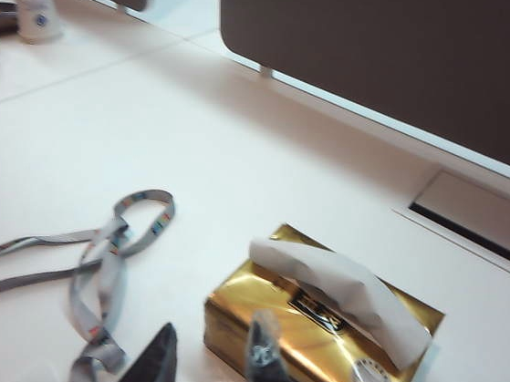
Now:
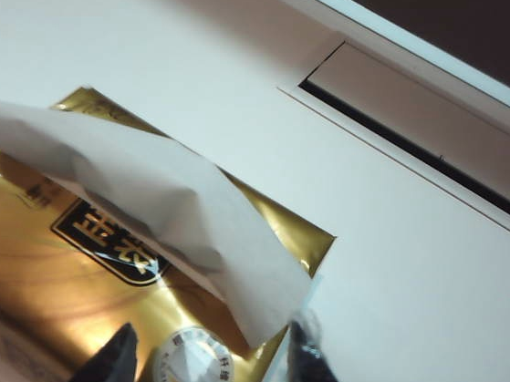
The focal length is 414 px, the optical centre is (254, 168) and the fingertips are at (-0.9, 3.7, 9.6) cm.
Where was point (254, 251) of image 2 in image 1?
[396, 316]
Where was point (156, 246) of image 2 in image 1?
[339, 314]
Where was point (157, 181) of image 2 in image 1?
[342, 278]
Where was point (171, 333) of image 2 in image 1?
[355, 360]
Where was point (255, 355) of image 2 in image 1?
[401, 375]
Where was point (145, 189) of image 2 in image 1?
[337, 282]
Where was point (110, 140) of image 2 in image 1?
[317, 257]
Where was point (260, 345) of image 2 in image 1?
[404, 370]
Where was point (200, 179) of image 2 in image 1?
[364, 277]
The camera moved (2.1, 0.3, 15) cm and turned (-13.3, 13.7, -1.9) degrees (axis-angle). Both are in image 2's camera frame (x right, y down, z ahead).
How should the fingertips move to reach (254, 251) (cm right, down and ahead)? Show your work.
Match in image 1: (396, 316)
Lens distortion: small
Corrected for the turn = (396, 316) rotated by (13.3, -13.7, 1.9) degrees = (284, 212)
Parallax in y = 212 - 251 = -39 px
Pixels from centre = 212 - 168 = 44 px
Depth = (focal length * move down - pixels from centre * move ahead) / parallax = (414 * 0.3 - 44 * 15) / (-39) = (124.2 - 660) / (-39) = -535.8 / (-39) = 13.7 cm
Right of the camera = (x - centre x) * depth / focal length = (254 - 254) * 13.7 / 414 = 0.0 cm
Down from the camera = (y - centre y) * depth / focal length = (251 - 168) * 13.7 / 414 = 2.7 cm
Offset = (right, down, depth) - fingertips = (0.0, 2.7, 13.7) - (-0.9, 3.7, 9.6) = (0.9, -1.0, 4.1) cm
Is that point where the fingertips would close? no
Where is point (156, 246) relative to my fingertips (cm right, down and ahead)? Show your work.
Match in image 1: (339, 314)
Lens distortion: small
Corrected for the turn = (339, 314) rotated by (13.3, -13.7, 1.9) degrees = (234, 211)
Parallax in x = 234 - 156 = 78 px
Pixels from centre = 234 - 254 = -20 px
Depth = (focal length * move right - pixels from centre * move ahead) / parallax = (414 * 2.1 - (-20) * 15) / 78 = (869.4 - (-300)) / 78 = 1169.4 / 78 = 15.0 cm
Right of the camera = (x - centre x) * depth / focal length = (156 - 254) * 15.0 / 414 = -3.6 cm
Down from the camera = (y - centre y) * depth / focal length = (246 - 168) * 15.0 / 414 = 2.8 cm
Offset = (right, down, depth) - fingertips = (-3.6, 2.8, 15.0) - (-0.9, 3.7, 9.6) = (-2.7, -0.9, 5.4) cm
Is that point where the fingertips would close? no
